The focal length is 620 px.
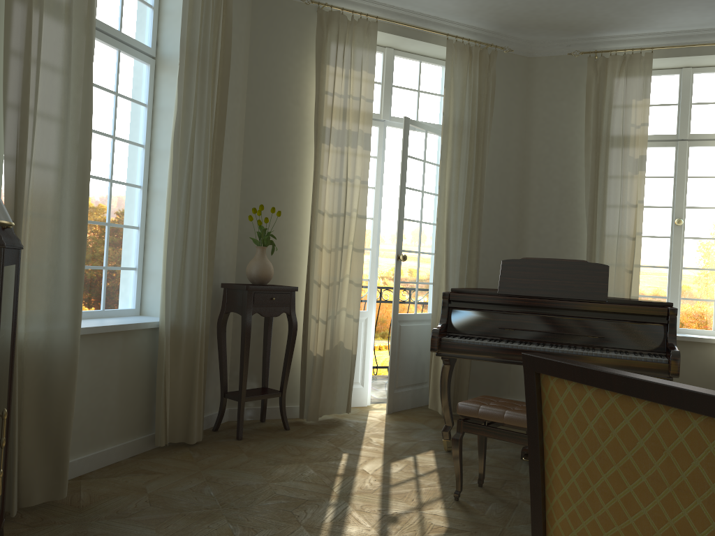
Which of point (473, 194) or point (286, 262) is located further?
point (473, 194)

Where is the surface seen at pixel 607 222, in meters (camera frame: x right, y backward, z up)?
(2.30, -5.71, 0.42)

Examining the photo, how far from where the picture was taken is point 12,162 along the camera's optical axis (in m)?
2.86

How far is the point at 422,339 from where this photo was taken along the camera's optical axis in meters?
5.95

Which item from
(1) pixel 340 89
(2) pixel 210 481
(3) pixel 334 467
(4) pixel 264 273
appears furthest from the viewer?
(1) pixel 340 89

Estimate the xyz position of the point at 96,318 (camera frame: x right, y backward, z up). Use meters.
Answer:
(-1.69, -4.02, -0.33)

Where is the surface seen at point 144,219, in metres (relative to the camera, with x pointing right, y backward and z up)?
(-1.52, -4.41, 0.35)

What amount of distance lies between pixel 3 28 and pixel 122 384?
210cm

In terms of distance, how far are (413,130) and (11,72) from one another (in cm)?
359

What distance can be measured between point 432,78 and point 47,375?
4463 mm

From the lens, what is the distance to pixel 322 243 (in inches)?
200

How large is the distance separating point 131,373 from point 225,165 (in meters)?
1.74

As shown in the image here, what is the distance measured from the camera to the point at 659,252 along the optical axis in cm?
597

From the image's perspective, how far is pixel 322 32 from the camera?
509 centimetres

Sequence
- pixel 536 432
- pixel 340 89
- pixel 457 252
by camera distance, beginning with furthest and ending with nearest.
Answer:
pixel 457 252, pixel 340 89, pixel 536 432

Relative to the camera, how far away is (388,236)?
1336cm

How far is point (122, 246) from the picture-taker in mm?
4245

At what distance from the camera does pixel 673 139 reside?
5954 mm

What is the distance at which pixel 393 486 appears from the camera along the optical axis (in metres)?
3.70

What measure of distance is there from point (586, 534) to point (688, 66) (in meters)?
5.77

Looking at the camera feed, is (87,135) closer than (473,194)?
Yes

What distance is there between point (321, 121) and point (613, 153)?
272 centimetres

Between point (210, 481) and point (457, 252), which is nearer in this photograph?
point (210, 481)
